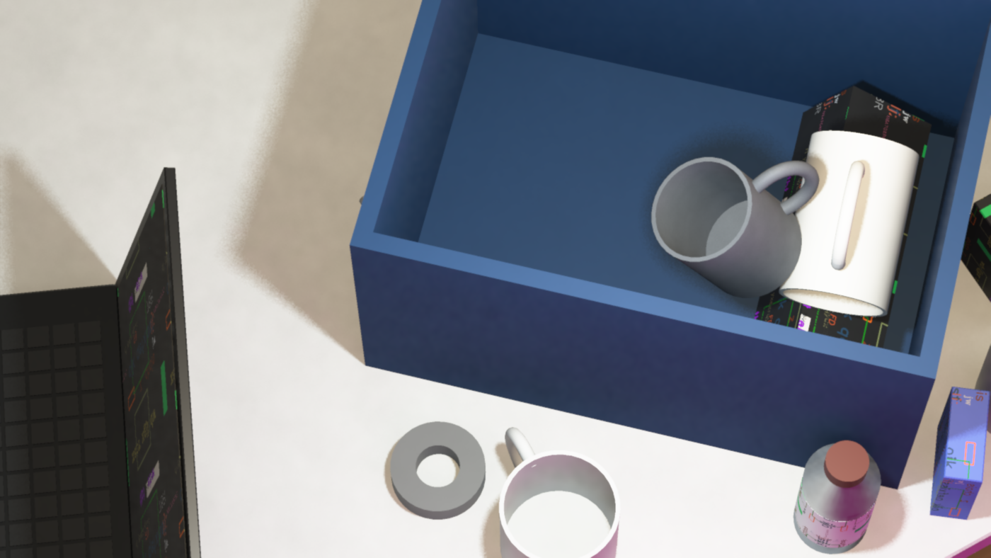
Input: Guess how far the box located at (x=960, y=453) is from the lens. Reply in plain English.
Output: Judging by eye, the box located at (x=960, y=453) is 6.9 feet from the camera.
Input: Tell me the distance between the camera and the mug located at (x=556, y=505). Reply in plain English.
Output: In this image, the depth of the mug located at (x=556, y=505) is roughly 7.2 feet.
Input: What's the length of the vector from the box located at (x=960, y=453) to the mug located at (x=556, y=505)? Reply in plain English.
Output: The direct distance between the box located at (x=960, y=453) and the mug located at (x=556, y=505) works out to 1.0 feet.
